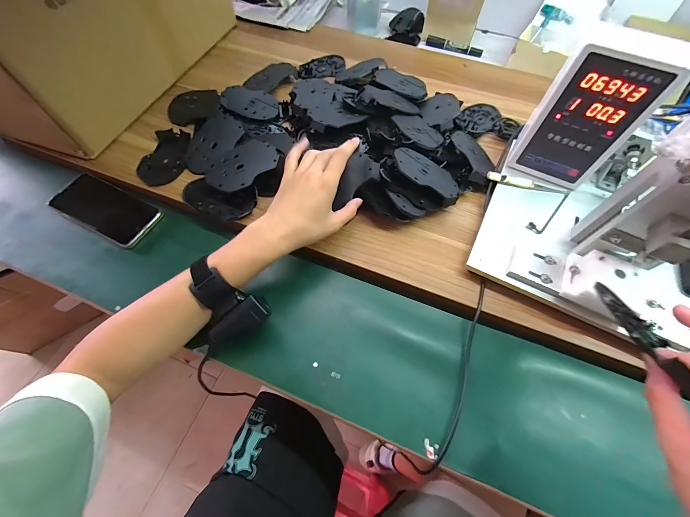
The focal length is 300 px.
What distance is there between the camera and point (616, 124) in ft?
1.196

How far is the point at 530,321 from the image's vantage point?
366mm

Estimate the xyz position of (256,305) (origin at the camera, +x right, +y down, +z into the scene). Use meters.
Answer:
(-0.103, 0.055, 0.345)

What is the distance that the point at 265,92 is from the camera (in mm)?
565

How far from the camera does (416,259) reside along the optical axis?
0.417 m

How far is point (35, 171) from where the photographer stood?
1.642ft

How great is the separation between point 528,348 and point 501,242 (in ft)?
0.482

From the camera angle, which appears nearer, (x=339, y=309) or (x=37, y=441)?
(x=37, y=441)

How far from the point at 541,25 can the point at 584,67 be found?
0.493 m

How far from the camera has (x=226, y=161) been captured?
45.1cm

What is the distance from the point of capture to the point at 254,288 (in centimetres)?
41.8

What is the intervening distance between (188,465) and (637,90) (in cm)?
134.2

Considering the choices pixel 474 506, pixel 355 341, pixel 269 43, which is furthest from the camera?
pixel 269 43

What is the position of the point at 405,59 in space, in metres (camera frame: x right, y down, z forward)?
(0.145, -0.479, 0.711)

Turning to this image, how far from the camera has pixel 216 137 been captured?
19.66 inches

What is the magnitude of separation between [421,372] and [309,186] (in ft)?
0.871

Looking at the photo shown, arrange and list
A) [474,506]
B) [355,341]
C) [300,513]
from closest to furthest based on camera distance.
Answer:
1. [355,341]
2. [474,506]
3. [300,513]

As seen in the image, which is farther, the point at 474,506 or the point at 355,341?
the point at 474,506

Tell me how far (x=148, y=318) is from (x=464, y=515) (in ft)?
1.709

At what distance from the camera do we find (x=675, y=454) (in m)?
0.203

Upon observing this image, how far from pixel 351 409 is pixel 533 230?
0.340 m

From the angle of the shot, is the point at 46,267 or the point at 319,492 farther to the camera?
the point at 319,492

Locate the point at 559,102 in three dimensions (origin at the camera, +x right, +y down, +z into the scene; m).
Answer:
(0.273, -0.198, 0.376)
